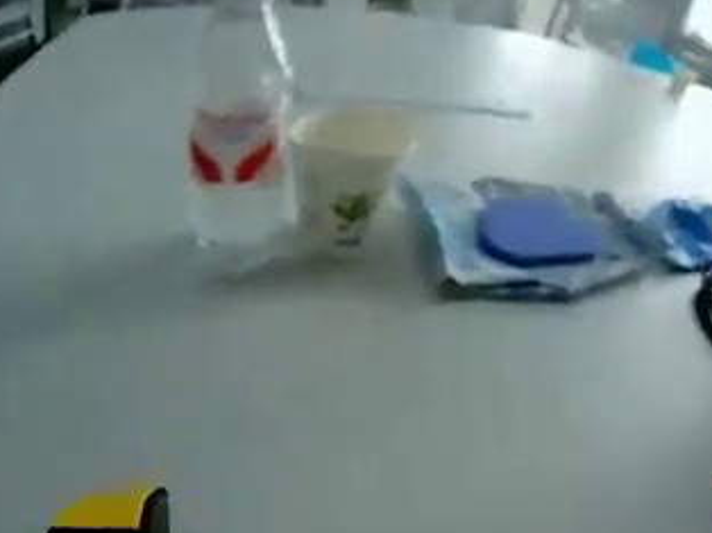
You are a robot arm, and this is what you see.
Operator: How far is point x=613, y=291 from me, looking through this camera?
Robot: 32.0 cm
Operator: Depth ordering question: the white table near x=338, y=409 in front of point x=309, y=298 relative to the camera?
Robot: Yes
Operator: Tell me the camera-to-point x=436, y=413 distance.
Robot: 22.9 cm
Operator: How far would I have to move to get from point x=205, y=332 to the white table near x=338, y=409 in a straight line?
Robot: 8.5 cm
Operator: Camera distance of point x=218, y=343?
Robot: 24.9 cm
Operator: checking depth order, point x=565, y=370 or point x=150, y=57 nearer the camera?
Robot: Point x=565, y=370
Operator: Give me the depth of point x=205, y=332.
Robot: 25.3 cm
